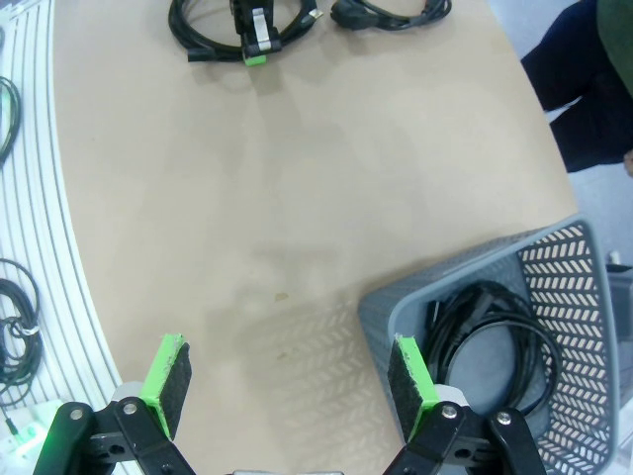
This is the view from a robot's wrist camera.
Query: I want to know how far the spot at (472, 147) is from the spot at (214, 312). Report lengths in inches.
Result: 13.1
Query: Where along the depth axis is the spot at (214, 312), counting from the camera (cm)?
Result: 33.5
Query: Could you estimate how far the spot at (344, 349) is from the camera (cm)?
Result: 34.9
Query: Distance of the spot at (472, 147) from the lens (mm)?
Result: 380
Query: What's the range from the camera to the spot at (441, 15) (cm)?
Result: 36.7
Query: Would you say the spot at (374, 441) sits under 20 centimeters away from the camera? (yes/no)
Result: No
